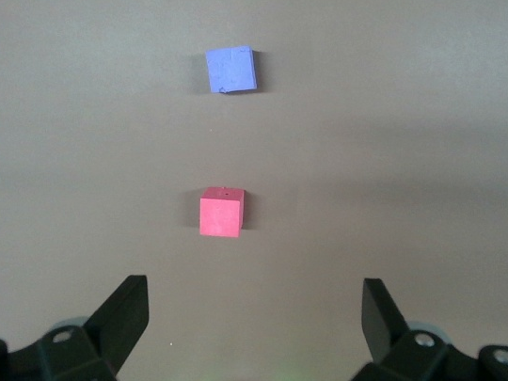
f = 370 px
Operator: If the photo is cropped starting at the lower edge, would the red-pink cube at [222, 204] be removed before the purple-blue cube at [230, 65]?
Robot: yes
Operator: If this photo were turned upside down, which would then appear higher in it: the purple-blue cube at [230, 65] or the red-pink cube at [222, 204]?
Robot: the red-pink cube
